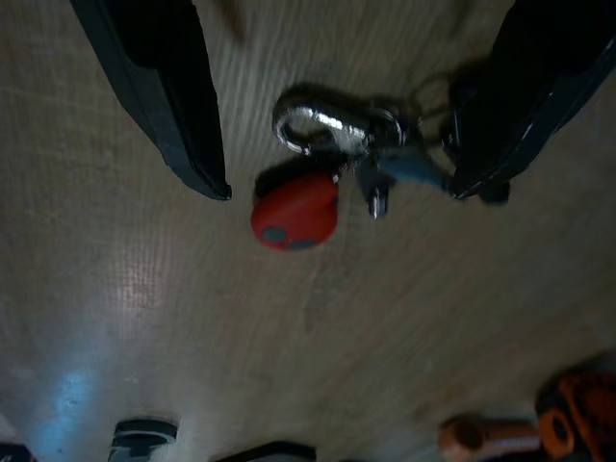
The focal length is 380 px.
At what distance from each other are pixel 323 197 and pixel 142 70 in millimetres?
109

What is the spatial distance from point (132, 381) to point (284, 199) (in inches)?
11.37

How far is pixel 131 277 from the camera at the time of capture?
0.226 meters

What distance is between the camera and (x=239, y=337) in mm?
293

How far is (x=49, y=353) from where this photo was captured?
1.003ft

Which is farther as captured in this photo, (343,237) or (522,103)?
(343,237)

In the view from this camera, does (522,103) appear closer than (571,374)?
Yes

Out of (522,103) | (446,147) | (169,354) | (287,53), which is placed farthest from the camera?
(169,354)

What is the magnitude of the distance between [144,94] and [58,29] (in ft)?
0.299

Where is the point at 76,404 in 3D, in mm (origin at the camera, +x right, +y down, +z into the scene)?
(-247, 177, 397)

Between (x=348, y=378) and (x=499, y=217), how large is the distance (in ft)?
0.744

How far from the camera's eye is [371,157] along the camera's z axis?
0.512 feet

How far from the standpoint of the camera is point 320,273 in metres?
0.232

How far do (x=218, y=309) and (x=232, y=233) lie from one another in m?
0.082

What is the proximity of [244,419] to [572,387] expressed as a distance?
346mm

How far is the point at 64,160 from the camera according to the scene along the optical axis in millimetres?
163

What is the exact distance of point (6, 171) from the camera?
0.548 ft

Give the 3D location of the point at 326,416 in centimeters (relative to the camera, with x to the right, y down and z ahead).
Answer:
(2.1, 21.2, 44.9)

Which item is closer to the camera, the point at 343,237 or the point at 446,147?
the point at 446,147

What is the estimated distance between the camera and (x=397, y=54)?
0.435 feet

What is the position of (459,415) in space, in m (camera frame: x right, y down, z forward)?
(0.183, 0.216, 0.459)

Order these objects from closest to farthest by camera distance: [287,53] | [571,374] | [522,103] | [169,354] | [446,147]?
[522,103] < [287,53] < [446,147] < [169,354] < [571,374]

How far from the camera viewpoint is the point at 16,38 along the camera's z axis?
0.126 metres
